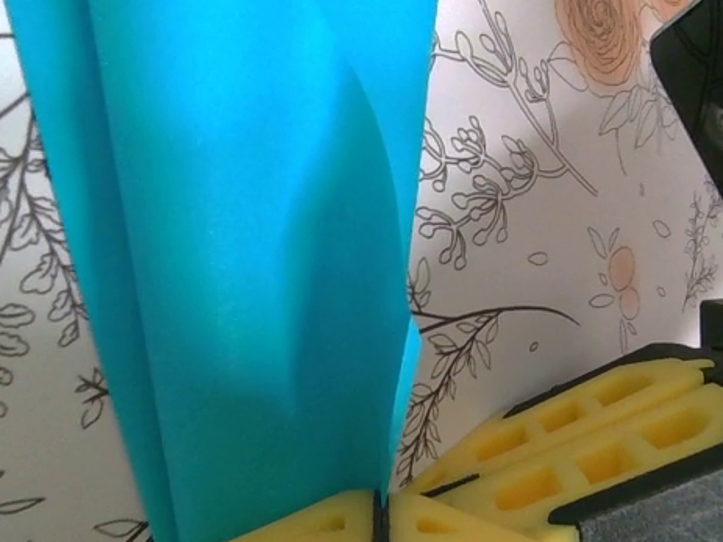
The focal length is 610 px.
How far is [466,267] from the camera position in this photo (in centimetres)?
12.3

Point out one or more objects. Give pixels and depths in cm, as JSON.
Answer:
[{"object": "paper", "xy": [239, 235], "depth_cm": 8.7}]

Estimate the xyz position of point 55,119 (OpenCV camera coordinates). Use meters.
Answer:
(-0.039, -0.019, 0.078)

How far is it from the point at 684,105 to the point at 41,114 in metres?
0.11

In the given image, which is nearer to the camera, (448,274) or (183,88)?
(183,88)

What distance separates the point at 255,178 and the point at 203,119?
0.01 metres

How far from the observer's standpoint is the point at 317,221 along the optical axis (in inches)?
3.72

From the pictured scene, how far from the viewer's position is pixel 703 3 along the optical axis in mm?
95

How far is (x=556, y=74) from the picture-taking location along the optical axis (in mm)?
143

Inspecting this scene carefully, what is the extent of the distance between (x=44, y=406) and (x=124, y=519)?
0.062 feet

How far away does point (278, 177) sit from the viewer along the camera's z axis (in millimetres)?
90

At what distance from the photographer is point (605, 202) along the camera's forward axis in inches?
6.05

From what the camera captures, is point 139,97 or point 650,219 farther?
point 650,219

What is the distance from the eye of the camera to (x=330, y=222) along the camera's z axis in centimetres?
9.6

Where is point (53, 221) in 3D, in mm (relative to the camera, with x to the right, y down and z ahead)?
(-39, -6, 77)

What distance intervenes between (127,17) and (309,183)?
0.03 m

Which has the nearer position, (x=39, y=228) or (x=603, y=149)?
(x=39, y=228)

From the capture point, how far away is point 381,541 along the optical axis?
72mm
